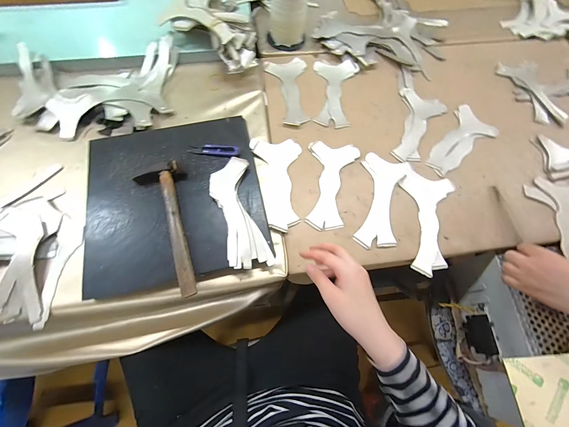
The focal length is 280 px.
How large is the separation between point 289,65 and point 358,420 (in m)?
0.704

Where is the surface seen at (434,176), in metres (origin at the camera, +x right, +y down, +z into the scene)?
(0.293, -0.072, 0.539)

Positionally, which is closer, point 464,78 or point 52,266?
point 52,266

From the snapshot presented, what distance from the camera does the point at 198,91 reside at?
1.969 ft

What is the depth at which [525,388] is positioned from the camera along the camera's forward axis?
42.1 centimetres

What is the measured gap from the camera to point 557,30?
27.29 inches

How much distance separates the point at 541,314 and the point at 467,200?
224 mm

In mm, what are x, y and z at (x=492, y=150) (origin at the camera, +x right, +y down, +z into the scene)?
(429, -129, 569)

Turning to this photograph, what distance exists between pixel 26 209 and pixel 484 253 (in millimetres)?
876

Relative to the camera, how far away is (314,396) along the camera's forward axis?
433mm

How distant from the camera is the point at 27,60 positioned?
1.885 feet

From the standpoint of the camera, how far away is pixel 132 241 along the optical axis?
45.8 centimetres

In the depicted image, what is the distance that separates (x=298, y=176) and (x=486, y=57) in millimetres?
571

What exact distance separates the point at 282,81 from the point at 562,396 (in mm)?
746

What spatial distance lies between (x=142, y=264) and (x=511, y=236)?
0.641 m

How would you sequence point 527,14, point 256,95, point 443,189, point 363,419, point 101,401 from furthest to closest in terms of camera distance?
point 101,401, point 527,14, point 256,95, point 443,189, point 363,419

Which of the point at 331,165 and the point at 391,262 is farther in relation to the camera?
the point at 331,165

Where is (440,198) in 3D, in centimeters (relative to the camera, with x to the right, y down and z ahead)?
(29.6, -2.8, 52.1)

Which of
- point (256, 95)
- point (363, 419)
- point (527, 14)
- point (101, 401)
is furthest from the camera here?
point (101, 401)

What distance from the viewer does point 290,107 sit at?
1.971 ft

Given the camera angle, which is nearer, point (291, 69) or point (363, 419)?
point (363, 419)

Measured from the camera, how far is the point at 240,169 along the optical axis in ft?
1.593

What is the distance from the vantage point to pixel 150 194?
0.488 meters
